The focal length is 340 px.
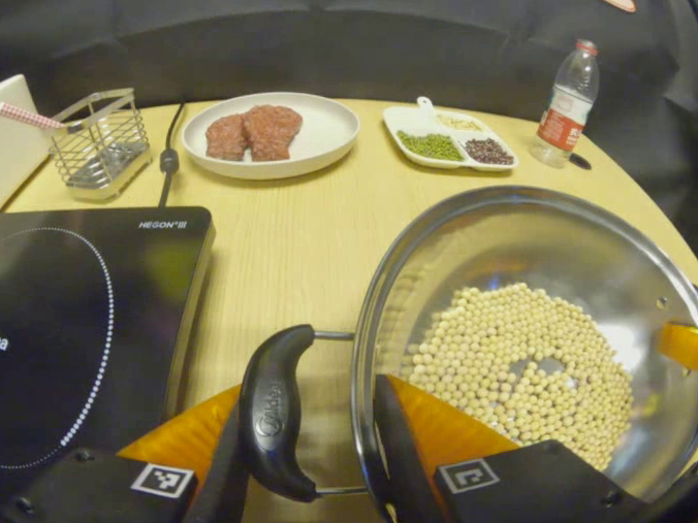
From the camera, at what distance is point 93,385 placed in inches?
4.66

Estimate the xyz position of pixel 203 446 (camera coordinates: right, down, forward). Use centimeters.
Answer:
(-4.6, 7.2, 8.7)

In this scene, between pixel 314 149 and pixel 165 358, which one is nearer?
pixel 165 358

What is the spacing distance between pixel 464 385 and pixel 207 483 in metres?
0.16

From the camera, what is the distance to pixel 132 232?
0.629ft

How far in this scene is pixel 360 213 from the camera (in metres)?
0.30

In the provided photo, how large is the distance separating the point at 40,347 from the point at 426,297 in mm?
240

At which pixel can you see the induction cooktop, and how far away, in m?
(52, 331), 0.131 m

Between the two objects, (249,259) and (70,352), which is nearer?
(70,352)

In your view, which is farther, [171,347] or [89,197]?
[89,197]

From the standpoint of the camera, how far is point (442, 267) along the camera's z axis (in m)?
0.20

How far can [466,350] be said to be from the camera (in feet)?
0.64

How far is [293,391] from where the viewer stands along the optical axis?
0.11 metres

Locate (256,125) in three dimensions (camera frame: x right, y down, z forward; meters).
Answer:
(-0.106, -0.182, 0.347)

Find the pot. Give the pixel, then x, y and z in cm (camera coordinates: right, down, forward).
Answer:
[531,331], at (13.0, 5.7, 20.5)

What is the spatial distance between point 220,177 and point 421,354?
27.5 cm

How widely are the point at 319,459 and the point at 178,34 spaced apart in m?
0.60

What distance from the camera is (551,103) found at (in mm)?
342

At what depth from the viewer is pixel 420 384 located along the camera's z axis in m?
0.18
